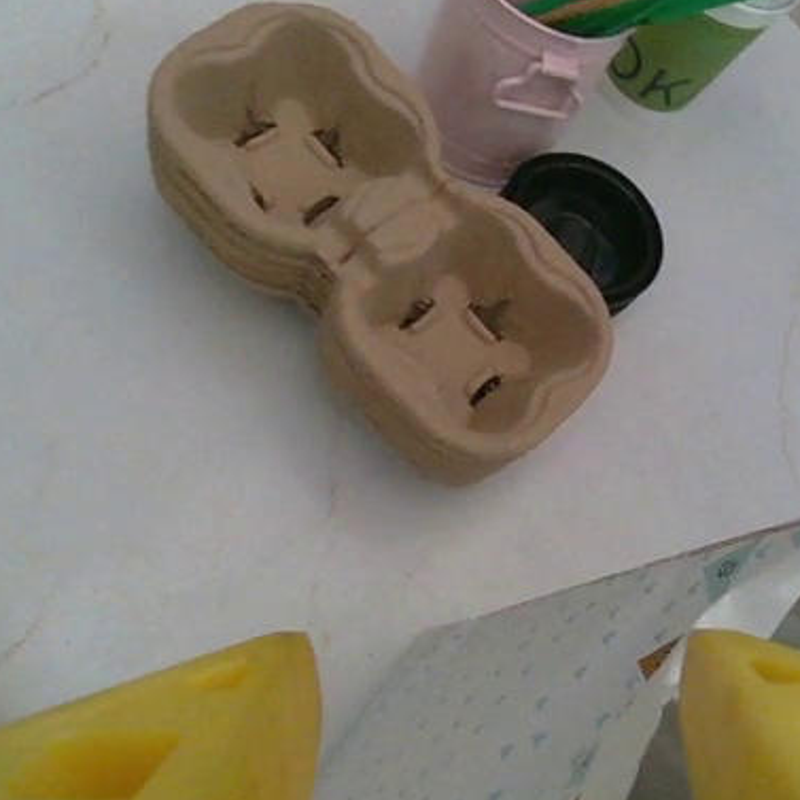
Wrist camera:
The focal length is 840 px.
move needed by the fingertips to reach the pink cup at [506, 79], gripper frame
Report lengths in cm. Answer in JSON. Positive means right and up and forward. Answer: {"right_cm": 0.6, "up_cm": 2.2, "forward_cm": 34.3}
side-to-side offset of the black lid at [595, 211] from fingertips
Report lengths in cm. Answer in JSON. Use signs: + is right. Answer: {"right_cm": 5.5}
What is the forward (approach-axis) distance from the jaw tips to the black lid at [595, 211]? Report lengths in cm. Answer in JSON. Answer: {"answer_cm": 37.5}
